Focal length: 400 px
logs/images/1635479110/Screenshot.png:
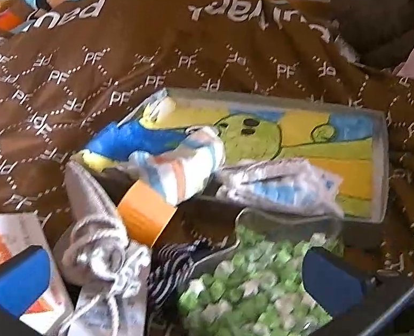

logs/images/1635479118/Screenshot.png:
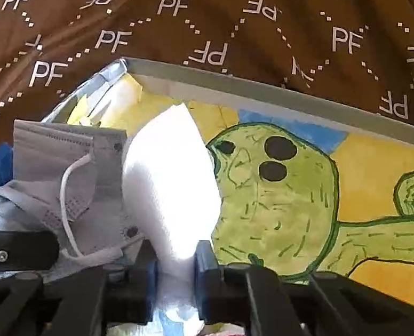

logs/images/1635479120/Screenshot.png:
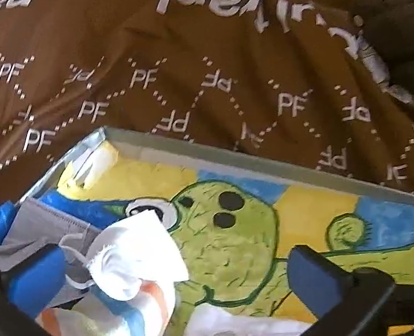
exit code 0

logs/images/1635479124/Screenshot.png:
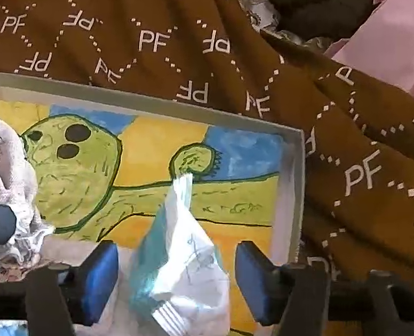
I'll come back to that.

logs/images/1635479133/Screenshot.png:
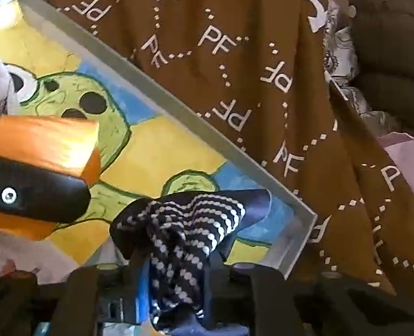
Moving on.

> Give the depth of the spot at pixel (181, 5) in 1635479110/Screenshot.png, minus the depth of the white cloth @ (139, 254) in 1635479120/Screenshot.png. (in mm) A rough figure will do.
538 mm
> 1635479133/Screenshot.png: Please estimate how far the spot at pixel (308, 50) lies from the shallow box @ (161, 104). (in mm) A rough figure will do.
158 mm
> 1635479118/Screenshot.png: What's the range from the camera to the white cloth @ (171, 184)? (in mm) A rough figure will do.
149 mm
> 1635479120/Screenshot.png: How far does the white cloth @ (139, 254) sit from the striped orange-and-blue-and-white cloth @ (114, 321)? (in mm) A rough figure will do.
42 mm
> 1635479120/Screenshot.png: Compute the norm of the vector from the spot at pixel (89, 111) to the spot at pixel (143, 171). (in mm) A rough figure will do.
107 mm
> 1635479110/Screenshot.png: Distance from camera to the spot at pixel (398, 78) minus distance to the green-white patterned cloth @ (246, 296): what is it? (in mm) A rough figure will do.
301 mm
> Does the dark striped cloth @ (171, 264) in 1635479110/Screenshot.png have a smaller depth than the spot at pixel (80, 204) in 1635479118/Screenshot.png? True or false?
false
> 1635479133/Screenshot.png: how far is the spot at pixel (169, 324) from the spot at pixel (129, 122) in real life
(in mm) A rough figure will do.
218 mm
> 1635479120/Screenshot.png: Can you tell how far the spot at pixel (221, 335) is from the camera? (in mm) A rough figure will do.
229 mm
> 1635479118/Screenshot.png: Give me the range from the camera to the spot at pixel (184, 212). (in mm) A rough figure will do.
145 mm
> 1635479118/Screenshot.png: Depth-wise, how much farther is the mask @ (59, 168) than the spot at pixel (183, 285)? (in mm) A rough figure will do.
49 mm
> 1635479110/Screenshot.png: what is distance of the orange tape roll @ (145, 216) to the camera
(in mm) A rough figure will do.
297 mm
